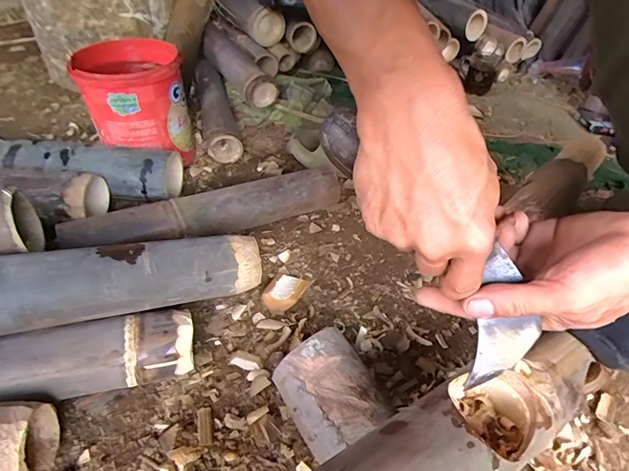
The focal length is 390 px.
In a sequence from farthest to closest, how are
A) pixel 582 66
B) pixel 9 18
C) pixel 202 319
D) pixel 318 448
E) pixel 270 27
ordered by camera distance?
pixel 582 66, pixel 9 18, pixel 270 27, pixel 202 319, pixel 318 448

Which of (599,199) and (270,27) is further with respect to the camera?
(270,27)

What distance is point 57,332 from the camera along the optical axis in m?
0.315

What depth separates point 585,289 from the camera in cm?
23.0

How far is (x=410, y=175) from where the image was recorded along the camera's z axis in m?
0.215

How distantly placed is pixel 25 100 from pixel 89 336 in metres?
0.621

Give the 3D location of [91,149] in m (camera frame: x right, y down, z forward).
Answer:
(-0.284, -0.110, 0.500)

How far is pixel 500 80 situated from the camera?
1.090 meters

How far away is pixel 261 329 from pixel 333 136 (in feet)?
0.758

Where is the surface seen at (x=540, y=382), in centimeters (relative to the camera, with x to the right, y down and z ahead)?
(16.0, 10.4, 27.8)

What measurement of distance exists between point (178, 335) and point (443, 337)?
0.274 meters

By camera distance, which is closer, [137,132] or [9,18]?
[137,132]

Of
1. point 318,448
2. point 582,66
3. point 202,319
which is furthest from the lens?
point 582,66

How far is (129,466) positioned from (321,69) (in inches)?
36.29

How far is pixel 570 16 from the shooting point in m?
1.153

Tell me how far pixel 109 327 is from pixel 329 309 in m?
0.220

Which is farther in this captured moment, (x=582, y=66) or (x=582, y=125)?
(x=582, y=66)

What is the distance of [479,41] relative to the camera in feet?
3.418

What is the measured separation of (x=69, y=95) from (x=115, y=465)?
67.7cm

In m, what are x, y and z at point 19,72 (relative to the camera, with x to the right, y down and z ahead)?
(-0.562, -0.310, 0.747)

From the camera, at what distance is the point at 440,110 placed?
0.678 ft

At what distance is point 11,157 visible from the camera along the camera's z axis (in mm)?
498

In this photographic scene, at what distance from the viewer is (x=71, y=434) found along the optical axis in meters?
0.320
